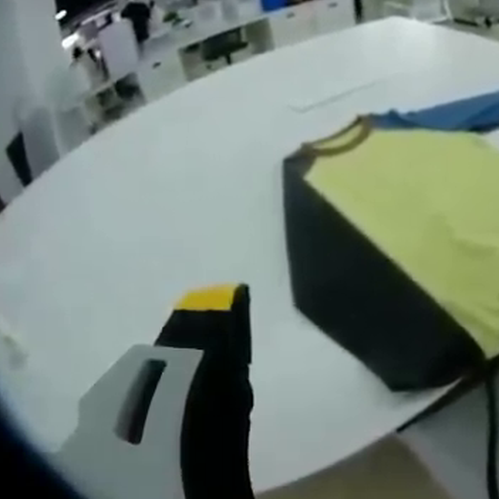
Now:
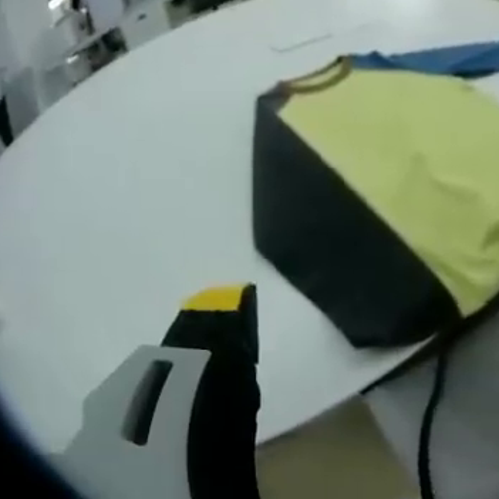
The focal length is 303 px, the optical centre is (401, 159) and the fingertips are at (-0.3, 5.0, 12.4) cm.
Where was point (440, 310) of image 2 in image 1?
[466, 355]
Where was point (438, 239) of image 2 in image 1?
[460, 292]
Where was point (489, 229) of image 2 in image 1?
out of view
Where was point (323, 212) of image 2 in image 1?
[354, 273]
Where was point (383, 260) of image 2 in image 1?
[412, 315]
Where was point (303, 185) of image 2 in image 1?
[331, 246]
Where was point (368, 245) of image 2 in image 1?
[398, 301]
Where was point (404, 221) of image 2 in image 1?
[428, 277]
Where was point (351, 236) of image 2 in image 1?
[382, 294]
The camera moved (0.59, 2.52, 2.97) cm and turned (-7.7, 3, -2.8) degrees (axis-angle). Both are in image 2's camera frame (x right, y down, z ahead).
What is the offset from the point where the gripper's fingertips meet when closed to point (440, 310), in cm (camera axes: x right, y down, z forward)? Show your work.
Same point in image 1: (466, 355)
Lens distortion: too large to triangulate
Estimated depth ≈ 22.0 cm
Right of the camera ≈ 3.1 cm
Down from the camera ≈ 12.1 cm
Offset = (right, down, depth) - fingertips = (3.1, 12.1, 22.0) - (-0.3, 5.0, 12.4) = (3.4, 7.1, 9.6) cm
Between the fingers? no
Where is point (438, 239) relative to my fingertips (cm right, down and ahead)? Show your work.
Same point in image 1: (460, 292)
Lens distortion: too large to triangulate
Estimated depth ≈ 27.5 cm
Right of the camera ≈ 3.5 cm
Down from the camera ≈ 7.4 cm
Offset = (right, down, depth) - fingertips = (3.5, 7.4, 27.5) - (-0.3, 5.0, 12.4) = (3.8, 2.4, 15.1) cm
Between the fingers? no
